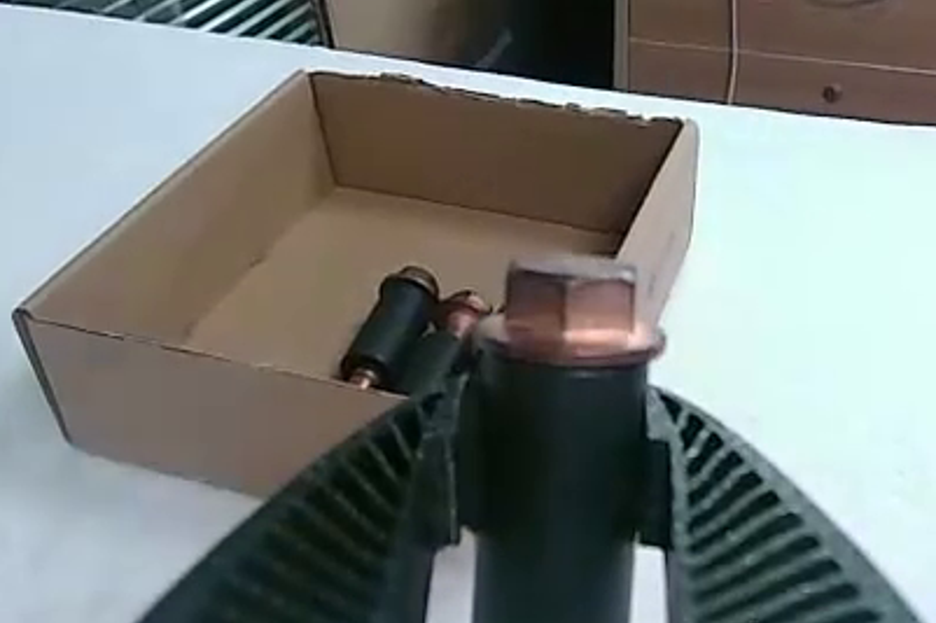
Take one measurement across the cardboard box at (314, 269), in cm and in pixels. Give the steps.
Actual span ≈ 19.9 cm
Endpoints: (45, 393), (640, 119)
Span in pixels = √((640 - 45)² + (393 - 119)²) = 655 px
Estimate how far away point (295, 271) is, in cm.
37.2
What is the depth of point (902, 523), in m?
0.285
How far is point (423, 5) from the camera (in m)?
1.825
